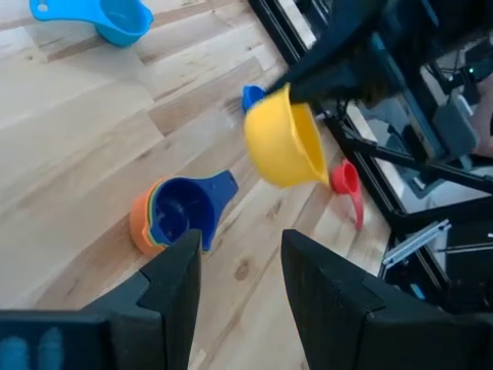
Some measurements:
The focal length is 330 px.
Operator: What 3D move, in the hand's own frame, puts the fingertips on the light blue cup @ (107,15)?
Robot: Left by 14.0 centimetres, up by 11.3 centimetres, forward by 34.1 centimetres.
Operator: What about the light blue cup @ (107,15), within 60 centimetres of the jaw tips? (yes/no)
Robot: Yes.
